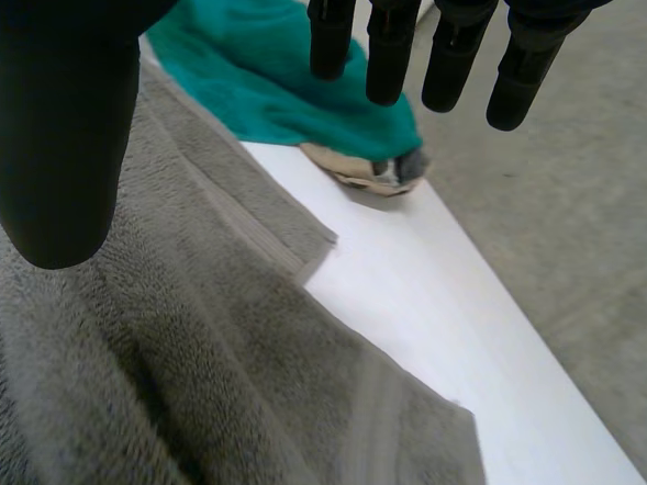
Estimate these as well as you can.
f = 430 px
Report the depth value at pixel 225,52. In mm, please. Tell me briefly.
About 468 mm.

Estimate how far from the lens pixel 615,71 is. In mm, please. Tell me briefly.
The camera is 498 mm from pixel 615,71.

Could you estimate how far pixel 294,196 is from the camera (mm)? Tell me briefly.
Maybe 399 mm.

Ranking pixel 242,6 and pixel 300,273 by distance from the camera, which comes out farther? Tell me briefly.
Looks like pixel 242,6.

